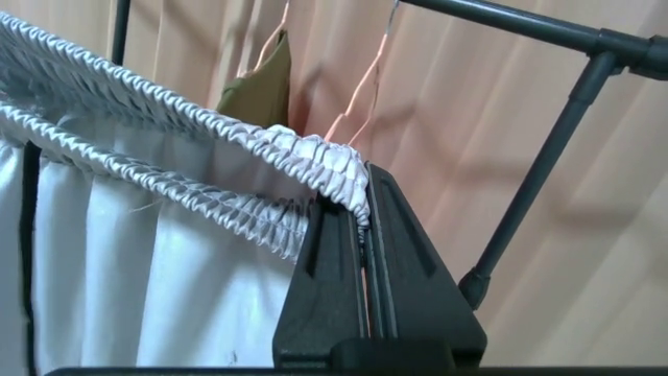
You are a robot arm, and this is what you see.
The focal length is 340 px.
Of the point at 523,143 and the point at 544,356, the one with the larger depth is the point at 544,356.
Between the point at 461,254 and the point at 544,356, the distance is 11.0 inches.
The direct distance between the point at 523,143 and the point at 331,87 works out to 13.1 inches.
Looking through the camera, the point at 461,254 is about 25.0 inches away.
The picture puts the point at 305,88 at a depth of 24.8 inches.
